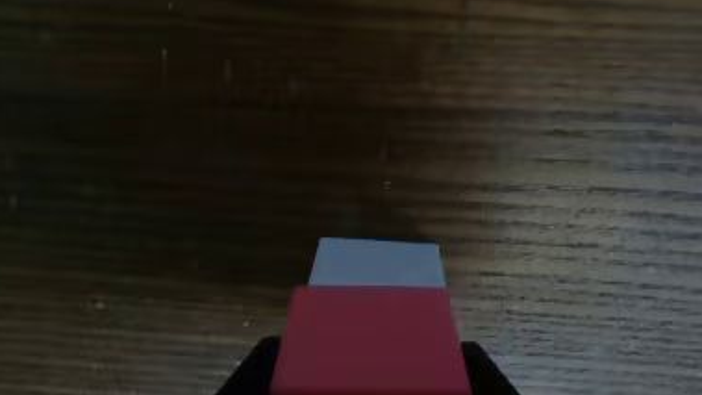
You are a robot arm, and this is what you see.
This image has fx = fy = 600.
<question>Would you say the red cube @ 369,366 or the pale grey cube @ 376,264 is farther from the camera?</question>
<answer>the pale grey cube</answer>
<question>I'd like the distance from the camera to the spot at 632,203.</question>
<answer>12.7 cm</answer>
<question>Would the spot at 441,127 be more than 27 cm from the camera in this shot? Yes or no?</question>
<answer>no</answer>
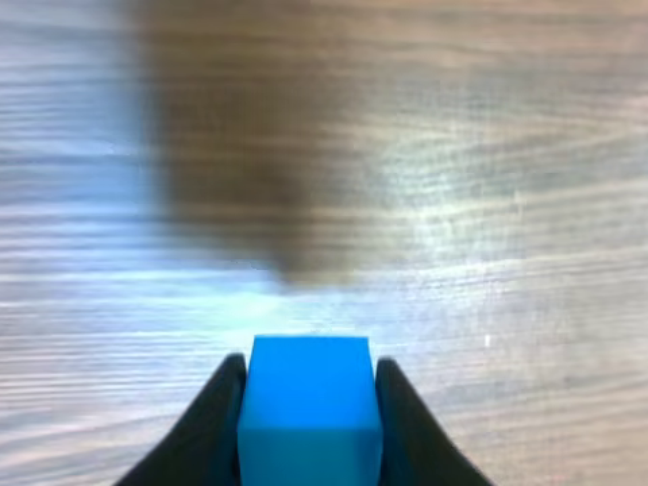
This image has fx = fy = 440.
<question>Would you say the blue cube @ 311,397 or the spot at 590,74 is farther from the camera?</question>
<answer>the spot at 590,74</answer>
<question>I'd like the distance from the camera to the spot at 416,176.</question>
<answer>12.3 cm</answer>
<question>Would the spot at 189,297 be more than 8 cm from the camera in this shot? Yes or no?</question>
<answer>yes</answer>
